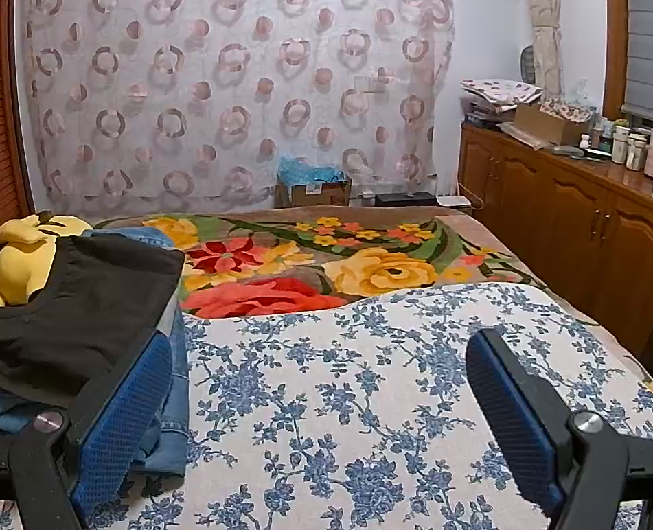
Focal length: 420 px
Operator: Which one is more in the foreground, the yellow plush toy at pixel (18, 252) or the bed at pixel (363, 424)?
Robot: The bed
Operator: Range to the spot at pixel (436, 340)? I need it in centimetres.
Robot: ~47.5 centimetres
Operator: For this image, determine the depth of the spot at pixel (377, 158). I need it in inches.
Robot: ~83.1 inches
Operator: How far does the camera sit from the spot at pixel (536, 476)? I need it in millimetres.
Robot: ~72 millimetres
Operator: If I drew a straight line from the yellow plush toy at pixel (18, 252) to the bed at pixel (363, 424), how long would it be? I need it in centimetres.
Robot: ~87.9 centimetres
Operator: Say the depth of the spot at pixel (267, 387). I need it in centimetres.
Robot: ~40.2 centimetres
